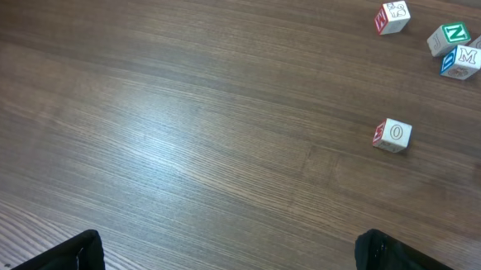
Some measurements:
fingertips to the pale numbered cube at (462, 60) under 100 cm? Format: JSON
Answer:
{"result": true}
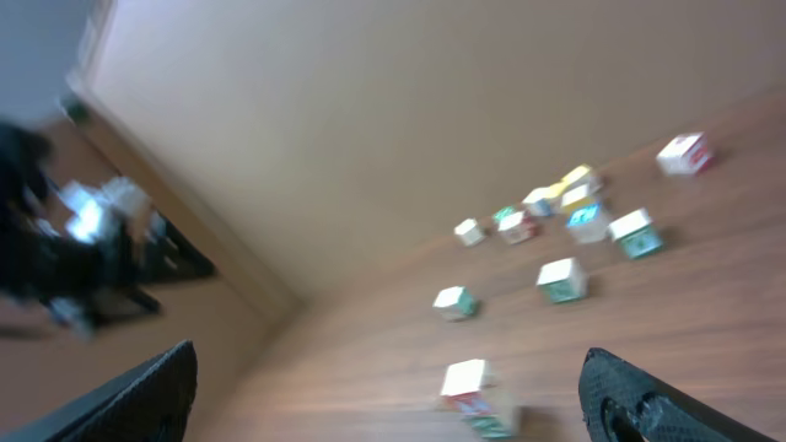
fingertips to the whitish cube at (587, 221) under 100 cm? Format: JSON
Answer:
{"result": true}
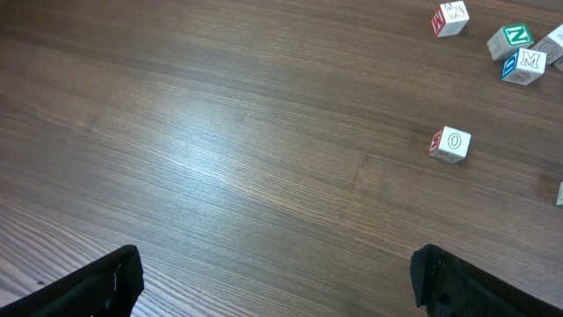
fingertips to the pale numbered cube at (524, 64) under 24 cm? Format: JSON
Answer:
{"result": false}
